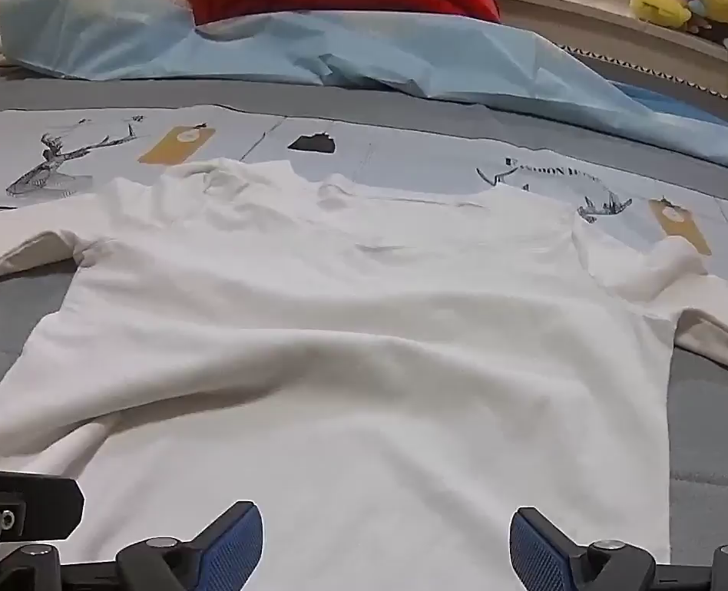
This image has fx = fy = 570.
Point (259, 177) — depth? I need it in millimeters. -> 589
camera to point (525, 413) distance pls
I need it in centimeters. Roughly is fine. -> 35
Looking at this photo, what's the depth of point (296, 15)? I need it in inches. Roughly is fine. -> 37
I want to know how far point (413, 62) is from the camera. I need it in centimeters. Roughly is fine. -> 90
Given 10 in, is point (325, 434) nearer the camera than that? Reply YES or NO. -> NO
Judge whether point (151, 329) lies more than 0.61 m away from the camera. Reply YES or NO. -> NO
